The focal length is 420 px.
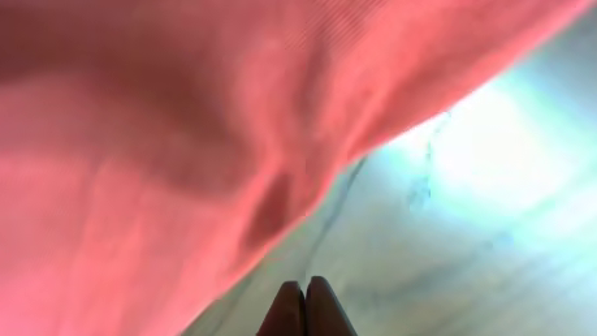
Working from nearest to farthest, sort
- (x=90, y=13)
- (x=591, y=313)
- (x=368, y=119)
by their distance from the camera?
1. (x=90, y=13)
2. (x=368, y=119)
3. (x=591, y=313)

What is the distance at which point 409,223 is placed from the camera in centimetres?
13.9

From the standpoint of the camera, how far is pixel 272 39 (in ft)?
0.322

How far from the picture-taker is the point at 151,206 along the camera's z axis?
122mm

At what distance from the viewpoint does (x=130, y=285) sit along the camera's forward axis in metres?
0.139

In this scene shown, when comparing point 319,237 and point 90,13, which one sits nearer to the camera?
point 90,13

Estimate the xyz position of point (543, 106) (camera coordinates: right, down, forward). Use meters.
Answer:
(0.068, -0.017, 0.116)

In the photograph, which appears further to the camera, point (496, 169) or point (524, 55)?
point (496, 169)

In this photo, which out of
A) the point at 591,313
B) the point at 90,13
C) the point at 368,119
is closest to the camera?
the point at 90,13

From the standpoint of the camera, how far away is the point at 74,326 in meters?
0.148

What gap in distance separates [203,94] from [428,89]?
0.058 m

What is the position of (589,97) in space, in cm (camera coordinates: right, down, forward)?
(8.1, -2.0, 11.5)

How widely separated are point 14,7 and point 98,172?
1.75 inches

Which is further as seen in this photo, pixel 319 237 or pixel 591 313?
pixel 591 313

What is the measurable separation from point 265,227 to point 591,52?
0.101 m

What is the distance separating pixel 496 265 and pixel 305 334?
10.9cm

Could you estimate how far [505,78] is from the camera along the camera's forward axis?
110 millimetres

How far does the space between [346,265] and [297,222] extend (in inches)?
1.18

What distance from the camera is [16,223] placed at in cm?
12.2

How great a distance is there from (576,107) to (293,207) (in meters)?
0.086

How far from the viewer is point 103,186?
0.386 feet

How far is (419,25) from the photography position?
99mm

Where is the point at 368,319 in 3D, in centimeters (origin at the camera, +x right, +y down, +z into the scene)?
(2.8, 6.0, 16.9)
